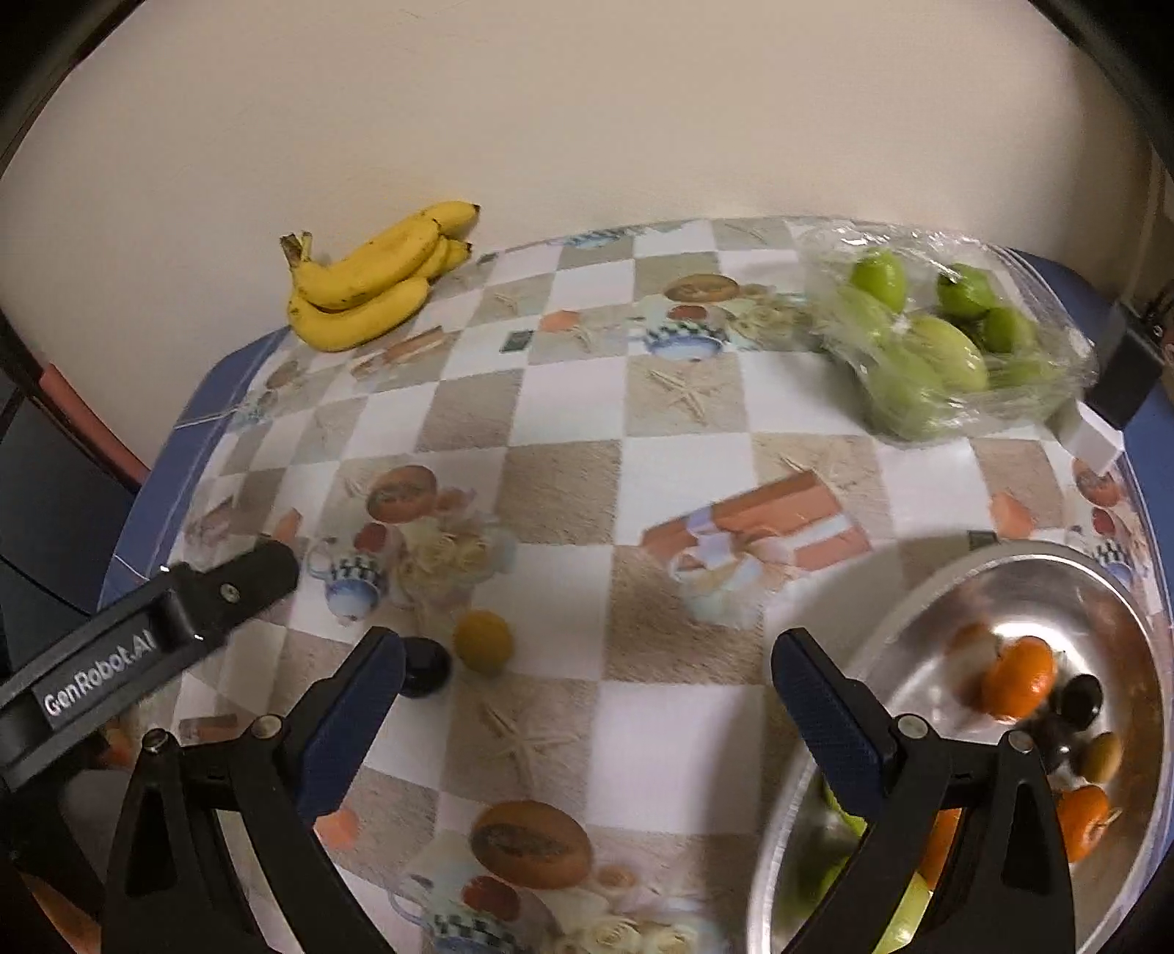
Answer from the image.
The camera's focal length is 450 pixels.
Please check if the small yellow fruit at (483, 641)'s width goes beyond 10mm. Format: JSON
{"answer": true}
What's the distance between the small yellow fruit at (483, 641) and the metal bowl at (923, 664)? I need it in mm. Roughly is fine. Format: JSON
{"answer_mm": 182}
